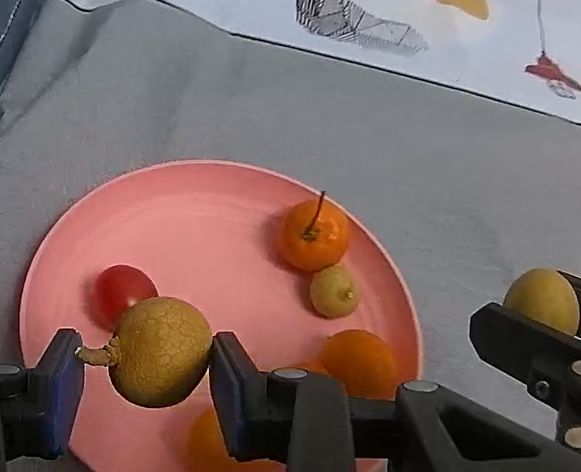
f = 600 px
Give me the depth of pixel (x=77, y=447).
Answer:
8.9 in
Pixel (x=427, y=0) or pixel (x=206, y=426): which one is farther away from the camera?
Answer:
pixel (x=427, y=0)
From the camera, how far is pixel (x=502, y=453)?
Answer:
3.4 in
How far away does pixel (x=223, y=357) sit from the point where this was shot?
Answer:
5.1 in
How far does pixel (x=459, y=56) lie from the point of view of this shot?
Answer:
20.9 in
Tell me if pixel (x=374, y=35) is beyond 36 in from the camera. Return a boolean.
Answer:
false
